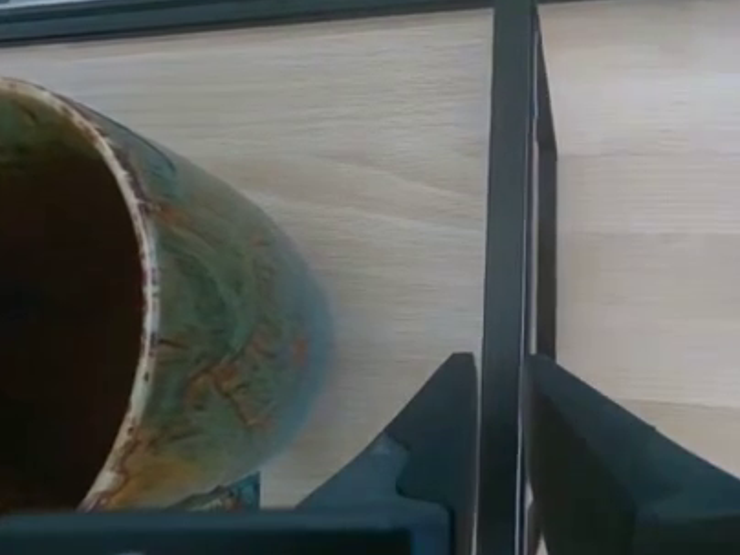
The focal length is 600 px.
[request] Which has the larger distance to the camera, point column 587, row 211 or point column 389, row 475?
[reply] point column 587, row 211
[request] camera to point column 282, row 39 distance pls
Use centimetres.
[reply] 24.9 cm
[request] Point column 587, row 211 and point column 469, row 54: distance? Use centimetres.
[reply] 15.4 cm
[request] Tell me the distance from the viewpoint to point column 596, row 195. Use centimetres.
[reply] 33.2 cm
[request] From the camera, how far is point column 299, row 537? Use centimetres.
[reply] 3.6 cm
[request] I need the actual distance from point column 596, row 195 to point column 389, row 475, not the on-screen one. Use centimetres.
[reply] 30.7 cm
